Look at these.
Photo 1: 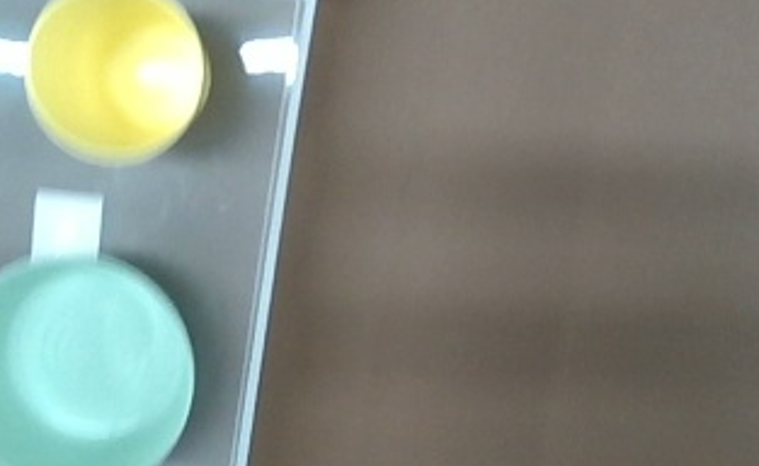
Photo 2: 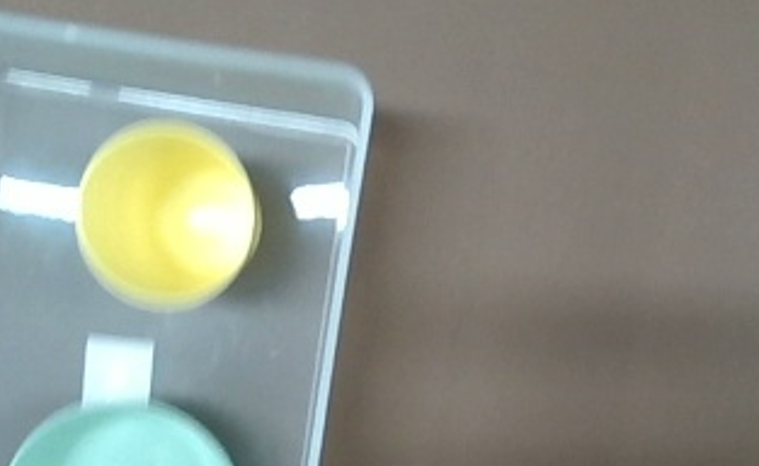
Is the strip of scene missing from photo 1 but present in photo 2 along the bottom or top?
top
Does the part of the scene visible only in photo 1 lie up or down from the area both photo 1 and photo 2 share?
down
